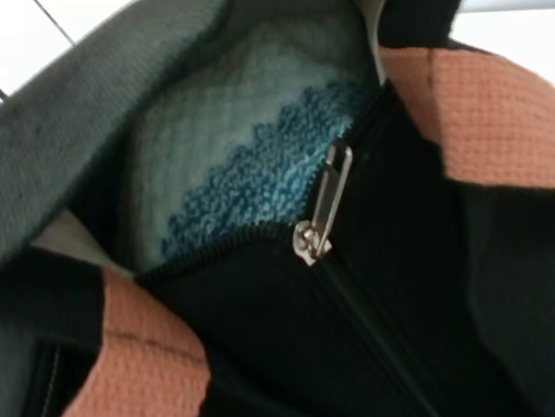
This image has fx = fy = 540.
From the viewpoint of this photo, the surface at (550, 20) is 0.546 m away.
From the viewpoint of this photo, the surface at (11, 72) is 0.688 m away.
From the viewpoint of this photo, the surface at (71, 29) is 0.697 m away.
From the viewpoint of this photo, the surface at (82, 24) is 0.701 m away.
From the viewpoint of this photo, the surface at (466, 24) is 0.657 m away.
